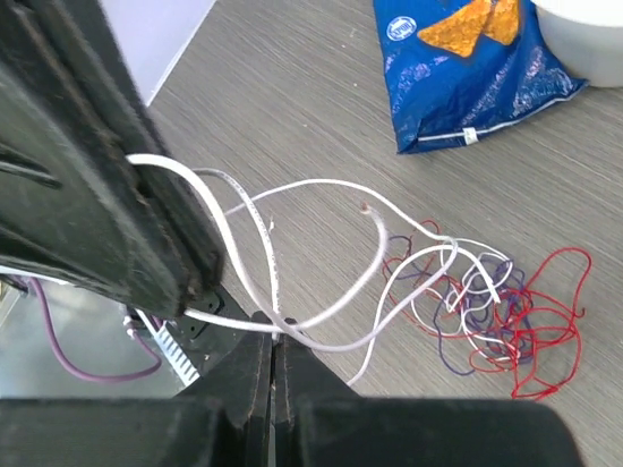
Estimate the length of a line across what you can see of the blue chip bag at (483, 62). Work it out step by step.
Actual size ≈ 14.9 cm
Edge pixels: (385, 78), (549, 52)
Size in the image = sqrt((549 - 385)^2 + (78 - 52)^2) = 166 px
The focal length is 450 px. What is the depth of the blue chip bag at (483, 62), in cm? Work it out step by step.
Depth = focal length * actual size / size in the image = 450 * 14.9 / 166 = 40.4 cm
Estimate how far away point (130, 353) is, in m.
0.63
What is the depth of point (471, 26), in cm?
42.2
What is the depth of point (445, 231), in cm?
43.3
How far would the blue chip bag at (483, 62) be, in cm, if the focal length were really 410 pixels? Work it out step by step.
Depth = focal length * actual size / size in the image = 410 * 14.9 / 166 = 36.8 cm
